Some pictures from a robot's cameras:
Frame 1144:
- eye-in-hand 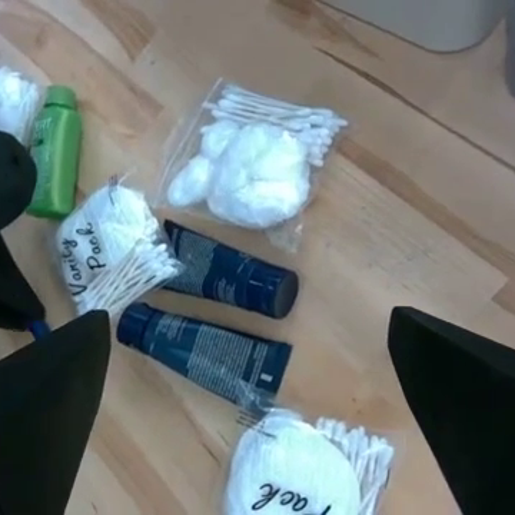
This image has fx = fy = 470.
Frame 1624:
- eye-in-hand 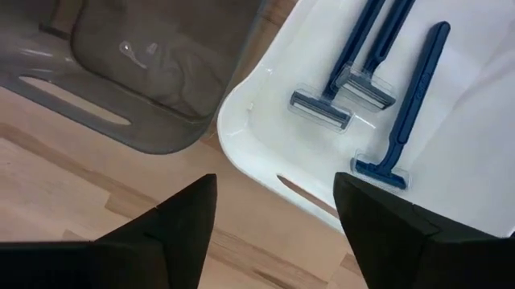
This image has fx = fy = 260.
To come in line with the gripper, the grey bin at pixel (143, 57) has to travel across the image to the right.
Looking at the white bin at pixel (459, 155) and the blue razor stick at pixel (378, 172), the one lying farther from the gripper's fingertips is the white bin.
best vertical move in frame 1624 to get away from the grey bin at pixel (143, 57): down
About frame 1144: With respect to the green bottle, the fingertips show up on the right side of the frame.
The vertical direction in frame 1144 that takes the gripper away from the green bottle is down.
